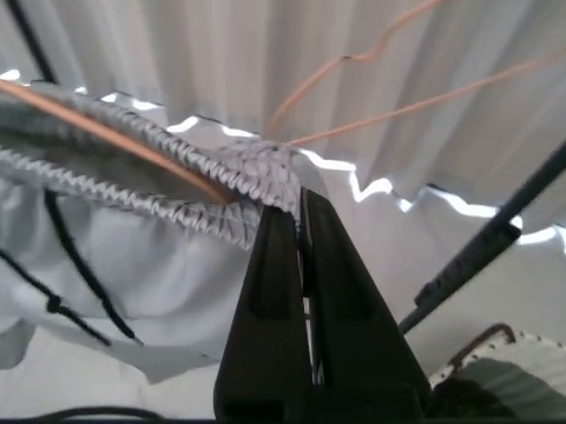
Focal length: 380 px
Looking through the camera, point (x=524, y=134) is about 1.09 m away.
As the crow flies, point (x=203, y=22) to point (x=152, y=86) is 0.39 m.
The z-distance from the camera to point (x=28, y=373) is 0.97 m.
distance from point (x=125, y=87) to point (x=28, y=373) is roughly 1.08 m
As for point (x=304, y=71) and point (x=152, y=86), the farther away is point (x=152, y=86).
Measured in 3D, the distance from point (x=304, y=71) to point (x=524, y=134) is 0.65 m.
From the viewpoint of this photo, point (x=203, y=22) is 1.17 m away.
